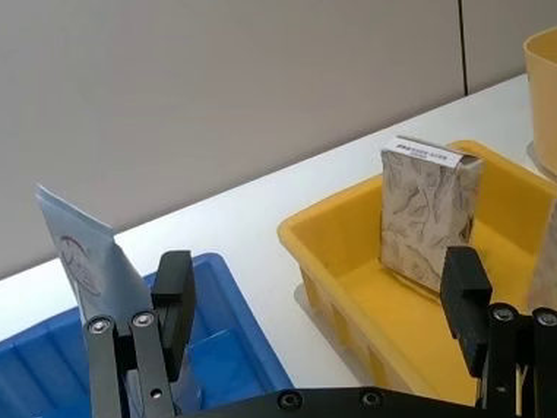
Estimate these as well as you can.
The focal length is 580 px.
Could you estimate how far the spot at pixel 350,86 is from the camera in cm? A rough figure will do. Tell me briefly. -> Roughly 63 cm.
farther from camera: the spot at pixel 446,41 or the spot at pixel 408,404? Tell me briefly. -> It would be the spot at pixel 446,41.
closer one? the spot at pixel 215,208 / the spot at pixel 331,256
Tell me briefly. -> The spot at pixel 331,256 is in front.
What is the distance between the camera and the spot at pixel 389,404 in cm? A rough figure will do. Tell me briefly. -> 12 cm or so.
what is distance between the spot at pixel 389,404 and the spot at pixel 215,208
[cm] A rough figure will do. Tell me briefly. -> Close to 49 cm.
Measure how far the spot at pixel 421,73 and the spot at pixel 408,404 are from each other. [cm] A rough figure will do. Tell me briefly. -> 60 cm
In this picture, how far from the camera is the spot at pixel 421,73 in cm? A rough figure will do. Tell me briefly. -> 67 cm.
